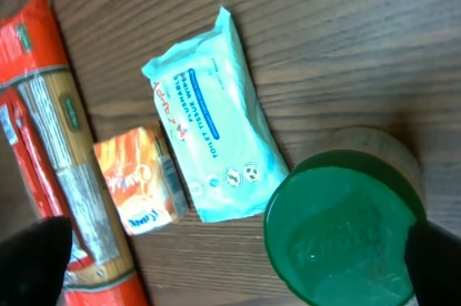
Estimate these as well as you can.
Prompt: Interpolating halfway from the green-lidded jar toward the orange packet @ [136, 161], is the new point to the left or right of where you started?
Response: left

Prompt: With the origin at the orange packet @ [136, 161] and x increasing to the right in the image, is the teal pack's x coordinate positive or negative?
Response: positive

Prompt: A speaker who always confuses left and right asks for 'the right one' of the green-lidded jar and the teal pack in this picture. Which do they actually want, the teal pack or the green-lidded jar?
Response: the teal pack

